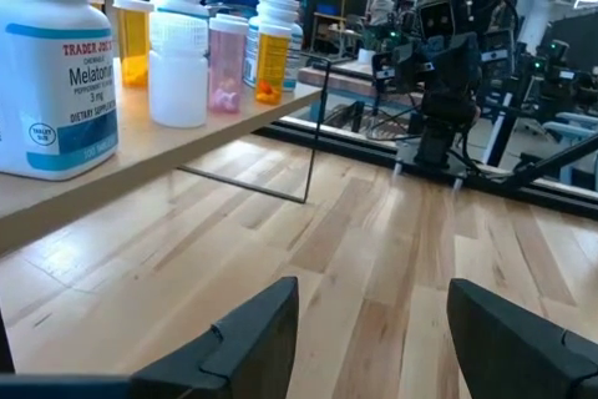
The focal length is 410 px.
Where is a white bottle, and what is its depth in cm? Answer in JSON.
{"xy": [180, 31], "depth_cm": 22.6}
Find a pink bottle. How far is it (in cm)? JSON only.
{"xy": [226, 29], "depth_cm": 27.5}
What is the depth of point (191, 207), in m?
0.466
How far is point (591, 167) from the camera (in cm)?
211.5
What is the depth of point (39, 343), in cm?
26.5
